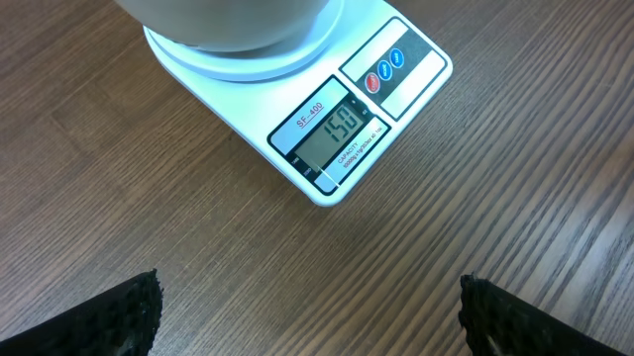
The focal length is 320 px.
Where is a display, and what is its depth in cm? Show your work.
Pixel: (342, 124)
Opposite edges: (306, 161), (355, 110)
Size in pixels = sqrt((355 - 306)^2 + (161 - 110)^2) = 71 px
Physical size: about 4.9 cm
Distance from the camera = focal length * physical size / size in pixels = 320 * 4.9 / 71 = 22.1 cm
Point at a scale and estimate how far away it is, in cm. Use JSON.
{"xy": [320, 95], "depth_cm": 21.8}
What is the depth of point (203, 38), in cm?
16.8
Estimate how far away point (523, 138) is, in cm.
24.4
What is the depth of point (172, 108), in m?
0.232
